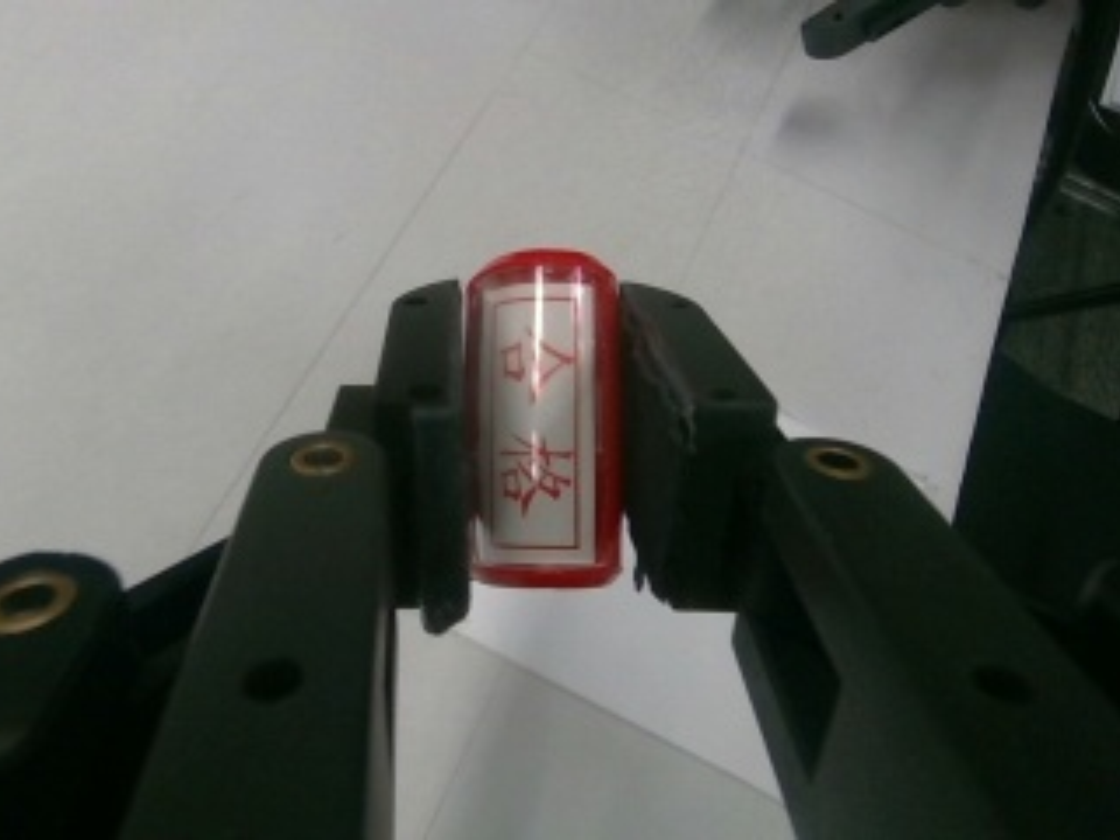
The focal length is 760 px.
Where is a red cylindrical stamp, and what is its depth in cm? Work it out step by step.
Location: (540, 295)
Opposite edges: (540, 250), (546, 586)
Apparent size = √((546 − 540)² + (586 − 250)²) = 336 px
Real size ≈ 4.4 cm
Depth = focal length × real size ÷ apparent size = 760 × 4.4 ÷ 336 = 10.0 cm
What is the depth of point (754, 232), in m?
0.270
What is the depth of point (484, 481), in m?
0.100
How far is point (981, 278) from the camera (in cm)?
27.5
